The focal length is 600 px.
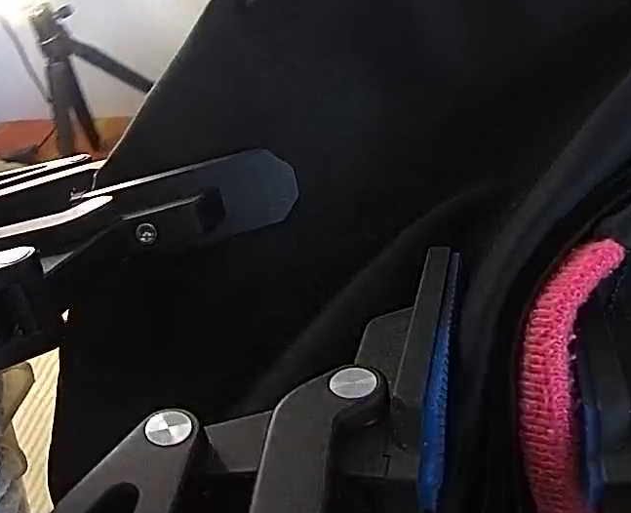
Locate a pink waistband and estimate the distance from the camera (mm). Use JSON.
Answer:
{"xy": [548, 374], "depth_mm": 78}

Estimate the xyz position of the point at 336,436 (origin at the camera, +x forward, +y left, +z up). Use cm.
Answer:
(7.4, -0.2, -2.3)

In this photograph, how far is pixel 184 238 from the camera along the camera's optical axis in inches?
5.15

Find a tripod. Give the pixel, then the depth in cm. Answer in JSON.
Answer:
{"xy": [60, 72], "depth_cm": 46.7}

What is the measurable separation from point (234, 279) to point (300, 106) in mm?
45

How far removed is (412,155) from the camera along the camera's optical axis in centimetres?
13.3

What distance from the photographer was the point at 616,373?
0.239 ft

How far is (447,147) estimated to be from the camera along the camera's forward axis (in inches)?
5.06

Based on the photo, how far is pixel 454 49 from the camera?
4.87 inches

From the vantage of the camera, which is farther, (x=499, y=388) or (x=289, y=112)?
(x=289, y=112)

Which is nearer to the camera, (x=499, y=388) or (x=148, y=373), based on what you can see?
(x=499, y=388)

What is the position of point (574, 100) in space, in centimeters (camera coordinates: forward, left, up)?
(11.1, -5.2, 3.1)

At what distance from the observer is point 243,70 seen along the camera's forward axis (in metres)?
0.144

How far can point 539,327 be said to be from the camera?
8.3cm

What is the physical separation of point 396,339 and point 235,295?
6.6 cm

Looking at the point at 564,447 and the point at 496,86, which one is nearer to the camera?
the point at 564,447

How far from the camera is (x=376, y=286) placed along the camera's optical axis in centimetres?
12.9

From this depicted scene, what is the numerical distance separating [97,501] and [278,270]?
0.086 metres

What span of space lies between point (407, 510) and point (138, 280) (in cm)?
9.9
